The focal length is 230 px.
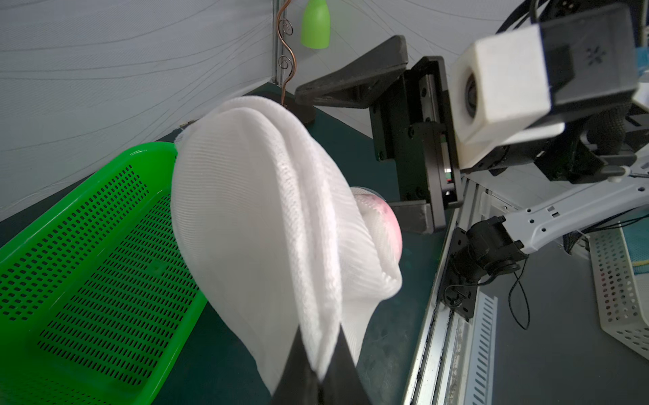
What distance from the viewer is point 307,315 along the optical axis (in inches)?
2.60

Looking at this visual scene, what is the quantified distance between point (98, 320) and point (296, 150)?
1.476 feet

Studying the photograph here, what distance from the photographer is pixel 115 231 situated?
0.407 metres

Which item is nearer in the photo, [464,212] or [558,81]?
[558,81]

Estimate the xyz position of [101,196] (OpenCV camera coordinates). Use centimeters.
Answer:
(-36.1, 0.2, 37.4)

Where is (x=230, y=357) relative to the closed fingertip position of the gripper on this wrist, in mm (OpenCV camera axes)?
(-137, 181, 252)

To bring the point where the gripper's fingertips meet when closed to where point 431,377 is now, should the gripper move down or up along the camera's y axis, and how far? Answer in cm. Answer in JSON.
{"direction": "down", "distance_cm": 23.6}

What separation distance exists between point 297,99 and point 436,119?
3.82 inches

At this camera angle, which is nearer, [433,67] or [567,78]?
[567,78]

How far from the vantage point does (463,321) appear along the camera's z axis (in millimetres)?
444

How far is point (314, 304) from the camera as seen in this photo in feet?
0.223

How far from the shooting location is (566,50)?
2.98 inches

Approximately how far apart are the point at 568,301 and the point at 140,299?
0.862m

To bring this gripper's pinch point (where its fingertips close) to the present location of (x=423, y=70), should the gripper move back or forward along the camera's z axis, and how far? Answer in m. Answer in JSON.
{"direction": "forward", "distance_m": 0.056}

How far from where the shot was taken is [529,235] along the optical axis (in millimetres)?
379

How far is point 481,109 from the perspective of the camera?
0.281 ft

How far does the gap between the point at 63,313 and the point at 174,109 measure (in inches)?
18.09

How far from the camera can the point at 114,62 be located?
0.446m

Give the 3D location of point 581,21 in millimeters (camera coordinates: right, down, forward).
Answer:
(87, -54, 75)

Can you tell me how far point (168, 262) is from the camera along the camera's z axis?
1.313 ft

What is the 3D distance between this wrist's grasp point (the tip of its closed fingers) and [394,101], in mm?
154

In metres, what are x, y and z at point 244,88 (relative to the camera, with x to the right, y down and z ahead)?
(-0.259, -0.342, 0.776)

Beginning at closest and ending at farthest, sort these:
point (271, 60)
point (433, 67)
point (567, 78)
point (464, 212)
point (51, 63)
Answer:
point (567, 78) → point (433, 67) → point (51, 63) → point (464, 212) → point (271, 60)

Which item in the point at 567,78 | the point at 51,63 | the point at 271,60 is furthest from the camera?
the point at 271,60

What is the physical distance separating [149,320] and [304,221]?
411 millimetres

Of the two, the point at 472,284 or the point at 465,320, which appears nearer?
the point at 465,320

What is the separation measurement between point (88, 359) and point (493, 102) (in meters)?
0.507
